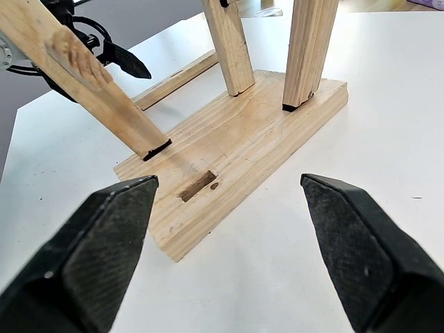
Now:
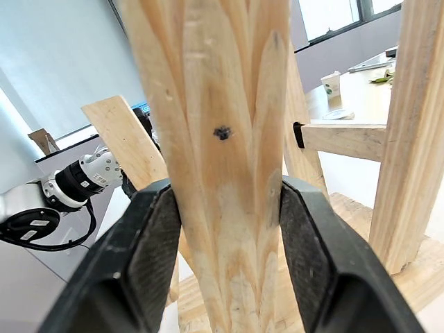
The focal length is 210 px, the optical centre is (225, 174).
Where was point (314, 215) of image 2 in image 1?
on the gripper
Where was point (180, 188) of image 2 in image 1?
moved
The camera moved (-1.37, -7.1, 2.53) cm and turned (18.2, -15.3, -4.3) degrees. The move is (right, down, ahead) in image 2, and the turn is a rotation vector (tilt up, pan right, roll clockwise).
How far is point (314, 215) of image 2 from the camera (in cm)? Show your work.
Match in image 1: it moves with the camera, so can't triangulate
Depth ≈ 6.3 cm
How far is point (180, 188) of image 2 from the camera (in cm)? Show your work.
Match in image 1: it moved, so can't triangulate
Depth ≈ 7.8 cm
